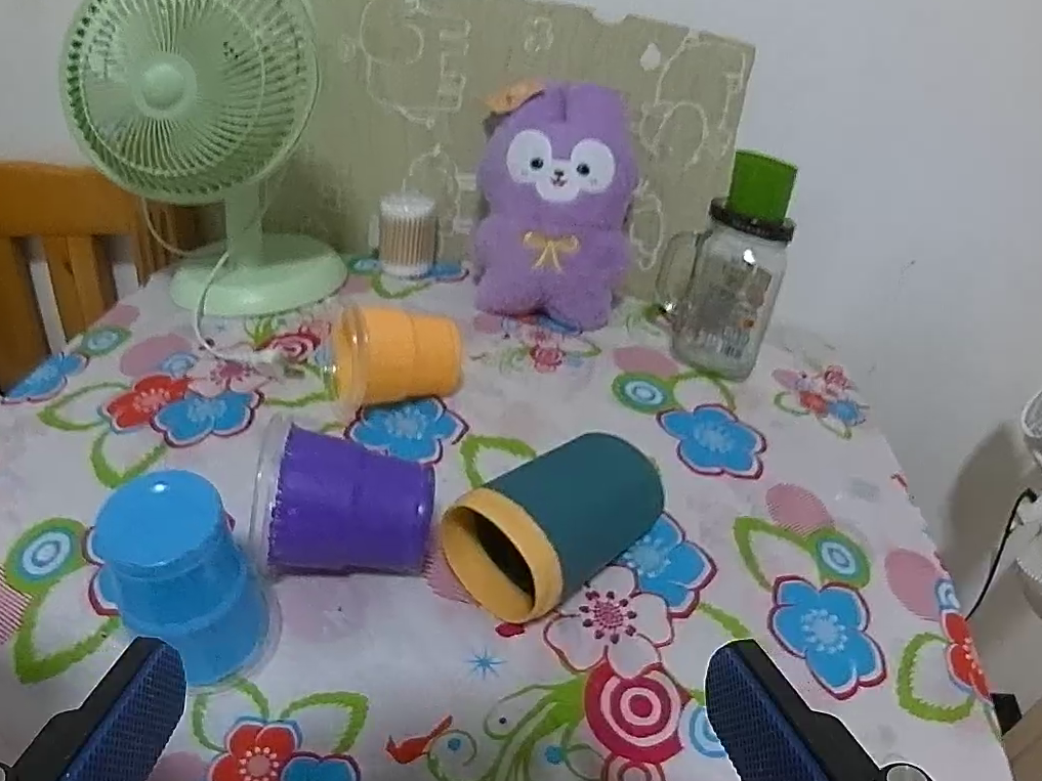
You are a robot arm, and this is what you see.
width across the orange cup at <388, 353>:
0.059 m.
